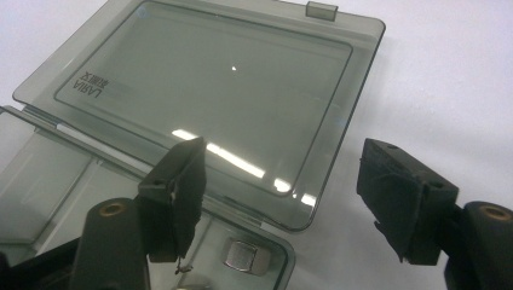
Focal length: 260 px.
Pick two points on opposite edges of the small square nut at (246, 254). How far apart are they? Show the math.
Real size ≈ 1.1 cm
Edges: (243, 270), (249, 243)
Apparent size = √((249 − 243)² + (270 − 243)²) = 28 px
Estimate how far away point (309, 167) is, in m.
0.148
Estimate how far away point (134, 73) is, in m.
0.195
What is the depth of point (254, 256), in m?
0.115
